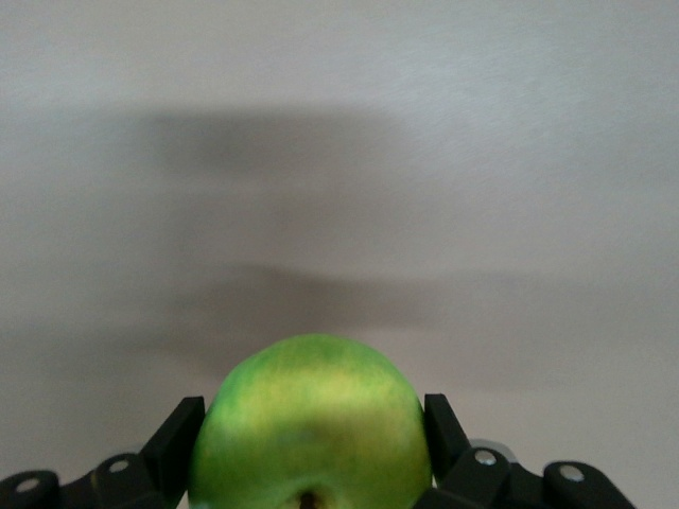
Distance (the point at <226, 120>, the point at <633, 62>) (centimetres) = 20
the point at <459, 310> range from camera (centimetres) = 24
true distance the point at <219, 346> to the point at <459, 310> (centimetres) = 15
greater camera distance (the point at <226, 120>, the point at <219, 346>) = point at <219, 346>
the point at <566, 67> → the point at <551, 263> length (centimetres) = 10
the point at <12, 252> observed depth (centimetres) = 24
